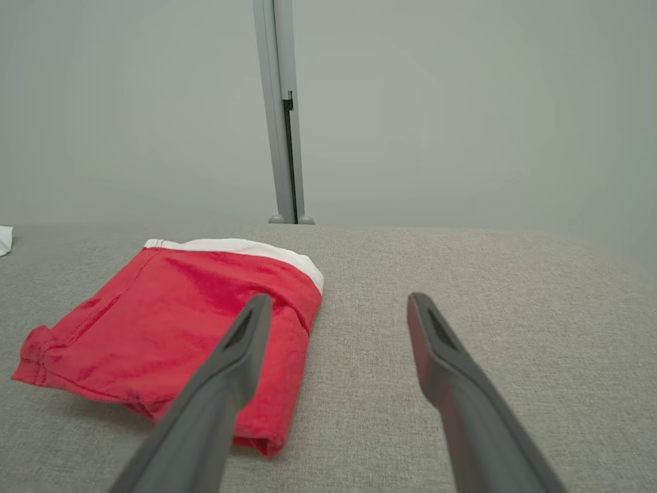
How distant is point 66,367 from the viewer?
17.9cm

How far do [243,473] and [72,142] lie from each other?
2.988 ft

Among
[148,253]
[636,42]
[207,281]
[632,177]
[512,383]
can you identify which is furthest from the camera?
[632,177]

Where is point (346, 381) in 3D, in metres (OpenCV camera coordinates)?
(0.012, 0.091, 0.221)

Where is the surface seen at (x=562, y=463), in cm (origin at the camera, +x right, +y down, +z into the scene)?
(13.0, 12.0, 17.3)

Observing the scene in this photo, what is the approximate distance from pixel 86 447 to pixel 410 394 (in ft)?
0.642

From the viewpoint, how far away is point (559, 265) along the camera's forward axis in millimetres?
368

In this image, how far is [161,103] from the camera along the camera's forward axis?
2.441 ft

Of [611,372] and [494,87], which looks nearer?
[611,372]

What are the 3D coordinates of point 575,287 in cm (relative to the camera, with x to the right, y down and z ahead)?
(24.4, 4.0, 32.6)

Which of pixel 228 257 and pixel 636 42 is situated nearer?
pixel 228 257

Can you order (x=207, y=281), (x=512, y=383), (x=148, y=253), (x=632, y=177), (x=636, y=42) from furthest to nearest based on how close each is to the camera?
(x=632, y=177)
(x=636, y=42)
(x=148, y=253)
(x=207, y=281)
(x=512, y=383)

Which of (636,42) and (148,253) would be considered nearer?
(148,253)

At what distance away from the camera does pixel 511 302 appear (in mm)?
301

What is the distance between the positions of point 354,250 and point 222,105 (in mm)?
519

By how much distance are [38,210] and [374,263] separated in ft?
3.218

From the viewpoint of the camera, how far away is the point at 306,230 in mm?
454

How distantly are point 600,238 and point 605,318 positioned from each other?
0.650 meters

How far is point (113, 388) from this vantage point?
0.172 m

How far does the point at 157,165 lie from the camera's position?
81.0 cm

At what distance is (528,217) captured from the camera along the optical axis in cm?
78.8

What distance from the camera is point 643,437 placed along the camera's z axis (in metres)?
0.185

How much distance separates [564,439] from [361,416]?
0.120 m
